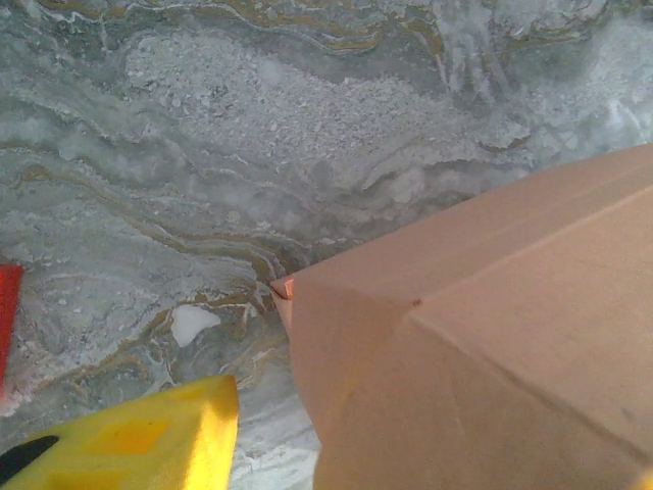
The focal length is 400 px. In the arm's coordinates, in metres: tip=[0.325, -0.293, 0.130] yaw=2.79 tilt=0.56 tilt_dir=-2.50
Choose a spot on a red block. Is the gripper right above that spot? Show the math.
Red block: pixel (10, 273)
Spot straight below the gripper: (264, 320)
Error right in the picture ≈ -0.101 m
Error up in the picture ≈ 0.026 m
Picture right, in the arm's axes = (cos(yaw), sin(yaw)) = (cos(2.79), sin(2.79)) = (-0.939, 0.344)
Picture up, in the arm's axes = (-sin(yaw), cos(yaw)) = (-0.344, -0.939)
Move = error right × picture right + error up × picture up = -0.101 × (-0.939, 0.344) + 0.026 × (-0.344, -0.939) = (0.086, -0.059) m
New position = tip + move = (0.325, -0.293) + (0.086, -0.059) = (0.411, -0.352) m
Length of the move = √(0.086² + (-0.059)²) = 0.104 m
Lined up (within 0.02 m)? 0.104 ≥ 0.02, so no
